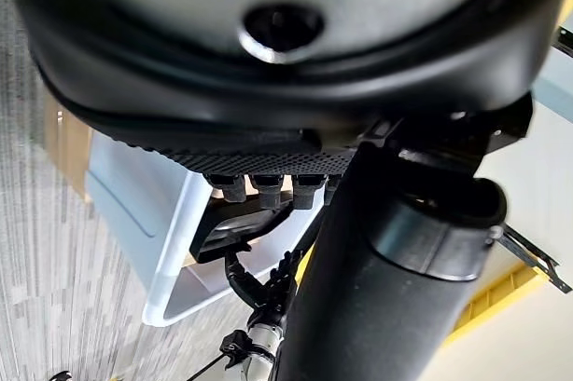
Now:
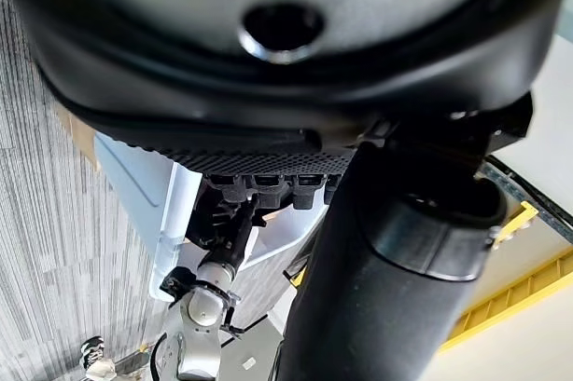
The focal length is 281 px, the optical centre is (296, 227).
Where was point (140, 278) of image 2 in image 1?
[113, 306]
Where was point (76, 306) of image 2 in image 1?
[45, 340]
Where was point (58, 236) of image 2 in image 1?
[32, 266]
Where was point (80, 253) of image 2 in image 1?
[54, 284]
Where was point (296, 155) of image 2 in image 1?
on the gripper
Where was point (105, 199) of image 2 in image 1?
[84, 228]
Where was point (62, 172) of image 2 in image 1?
[42, 203]
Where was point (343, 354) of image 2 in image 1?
on the gripper
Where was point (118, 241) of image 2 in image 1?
[93, 270]
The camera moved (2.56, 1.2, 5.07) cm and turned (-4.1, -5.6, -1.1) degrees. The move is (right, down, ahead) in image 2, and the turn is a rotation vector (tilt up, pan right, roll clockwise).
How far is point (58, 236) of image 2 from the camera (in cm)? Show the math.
Same point in image 1: (32, 266)
Lens distortion: small
With the camera's turn undone = (32, 266) rotated by (4.1, 5.6, 1.1) degrees = (80, 239)
Parallax in x = 80 - 58 = 22 px
Pixels from centre = 80 - 296 = -216 px
Depth = (focal length · move right - pixels from centre · move ahead) / parallax = (281 · 2.56 - (-216) · 5.07) / 22 = (719.36 - (-1095.12)) / 22 = 1814.48 / 22 = 82.5 cm
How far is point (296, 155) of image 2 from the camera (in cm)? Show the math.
Same point in image 1: it moves with the camera, so can't triangulate
Estimated depth ≈ 8.0 cm
